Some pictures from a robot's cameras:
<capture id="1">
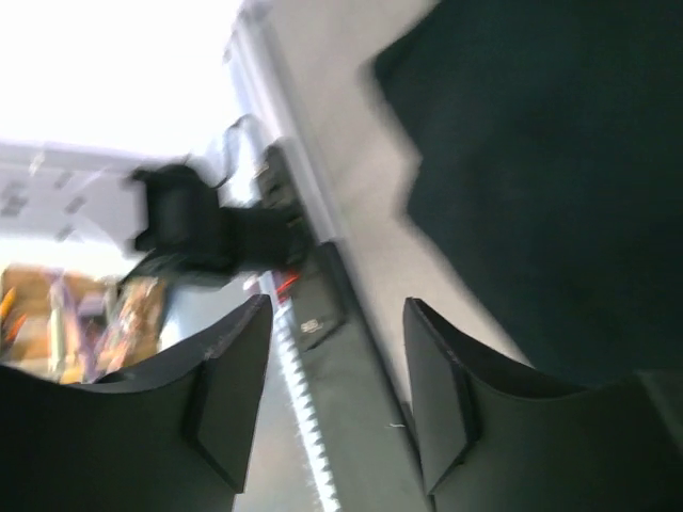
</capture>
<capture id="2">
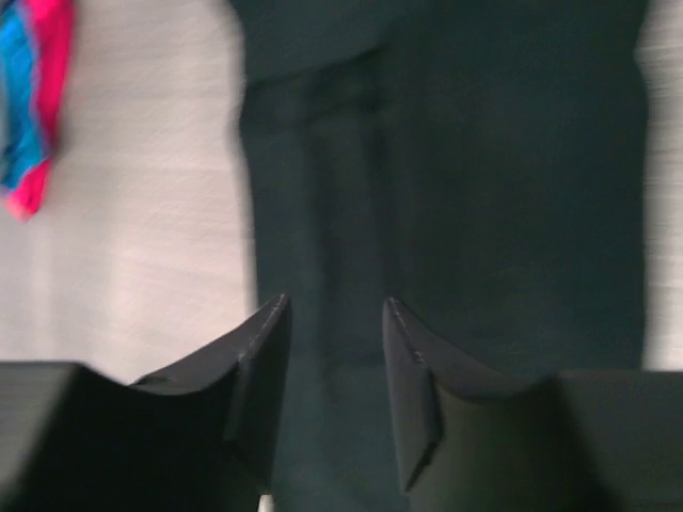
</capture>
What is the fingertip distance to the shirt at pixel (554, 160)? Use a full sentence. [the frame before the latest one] The distance separating the shirt at pixel (554, 160) from the fingertips is 129 mm.
